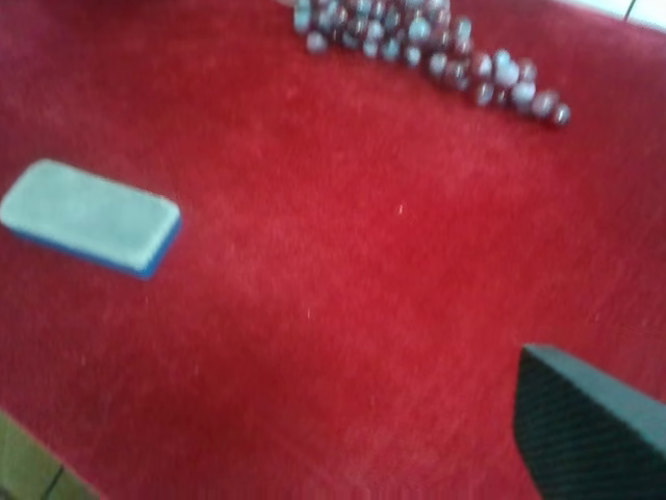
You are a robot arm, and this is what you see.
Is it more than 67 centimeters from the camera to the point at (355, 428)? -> nope
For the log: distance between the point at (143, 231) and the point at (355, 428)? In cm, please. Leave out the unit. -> 19.0
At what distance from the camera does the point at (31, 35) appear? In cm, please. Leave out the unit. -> 56.2
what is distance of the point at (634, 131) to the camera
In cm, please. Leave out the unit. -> 51.7
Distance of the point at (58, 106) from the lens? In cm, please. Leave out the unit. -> 51.6
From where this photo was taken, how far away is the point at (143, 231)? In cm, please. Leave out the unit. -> 42.7
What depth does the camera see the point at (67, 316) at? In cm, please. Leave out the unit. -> 41.5
